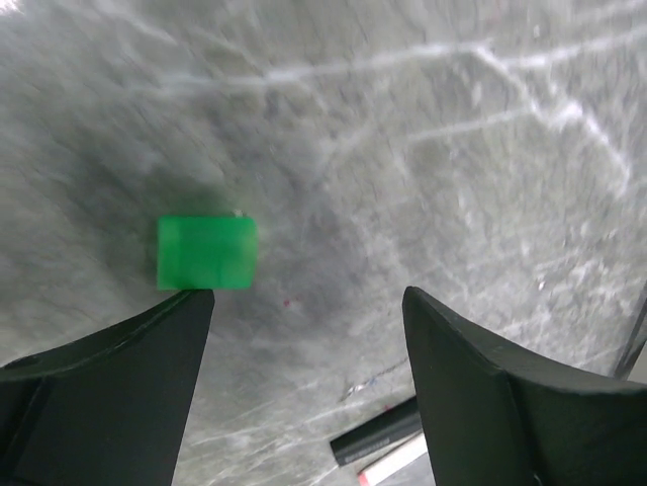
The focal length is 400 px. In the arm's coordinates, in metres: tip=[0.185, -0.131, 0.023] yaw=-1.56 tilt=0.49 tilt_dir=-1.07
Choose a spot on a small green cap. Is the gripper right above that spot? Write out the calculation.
Small green cap: at (205, 252)
Spot straight below the gripper: (290, 266)
Offset right in the picture ≈ -0.032 m
Offset up in the picture ≈ 0.025 m
Picture right, in the arm's axes = (cos(yaw), sin(yaw)) = (cos(-1.56), sin(-1.56)) = (0.011, -1.000)
Picture up, in the arm's axes = (-sin(yaw), cos(yaw)) = (1.000, 0.011)
Move = offset right × picture right + offset up × picture up = -0.032 × (0.011, -1.000) + 0.025 × (1.000, 0.011) = (0.025, 0.032) m
Target = tip + move = (0.185, -0.131) + (0.025, 0.032) = (0.210, -0.099) m
Length of the move = √(0.025² + 0.032²) = 0.041 m
Lined up (within 0.02 m)? 0.041 ≥ 0.02, so no
